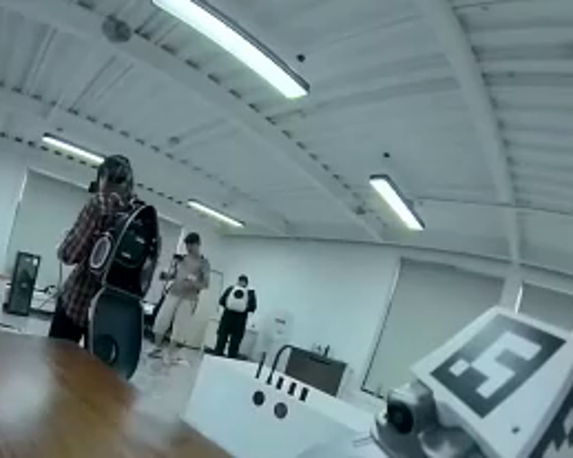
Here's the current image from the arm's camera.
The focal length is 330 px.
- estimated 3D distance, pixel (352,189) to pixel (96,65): 315 centimetres.
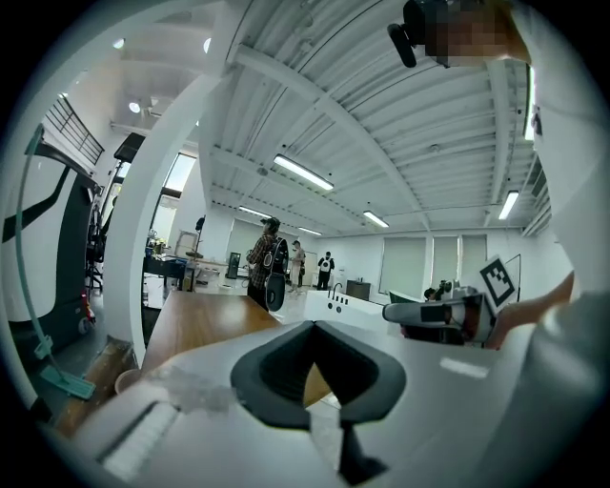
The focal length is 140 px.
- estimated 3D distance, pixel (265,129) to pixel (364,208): 307 centimetres.
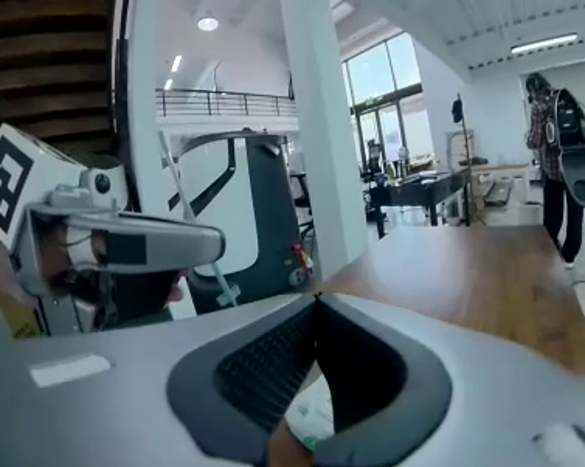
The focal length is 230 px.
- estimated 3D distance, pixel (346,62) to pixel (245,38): 346 centimetres.
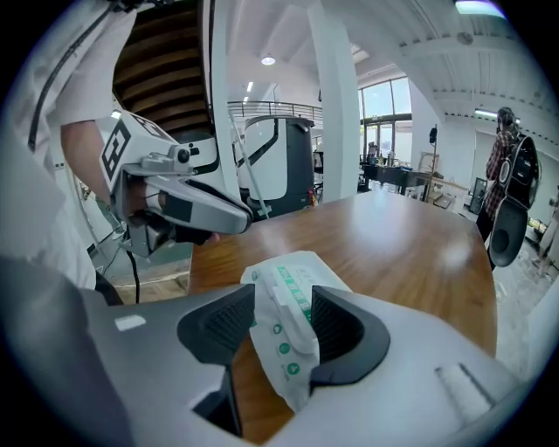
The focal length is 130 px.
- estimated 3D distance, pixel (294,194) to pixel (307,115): 687 centimetres.
